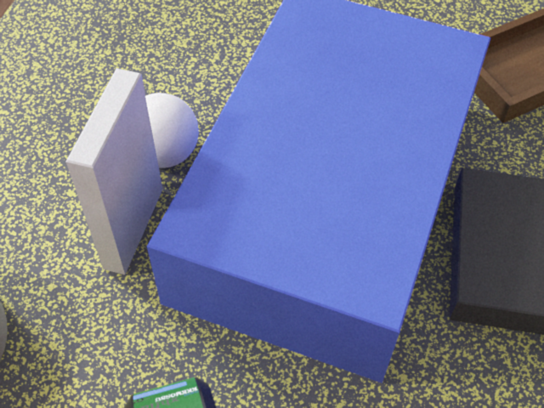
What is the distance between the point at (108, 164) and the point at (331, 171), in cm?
11

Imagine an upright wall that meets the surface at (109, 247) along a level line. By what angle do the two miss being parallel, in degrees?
0

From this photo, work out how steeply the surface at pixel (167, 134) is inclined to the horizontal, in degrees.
49

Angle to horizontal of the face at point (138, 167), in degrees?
90

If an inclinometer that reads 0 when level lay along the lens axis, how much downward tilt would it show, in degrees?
55

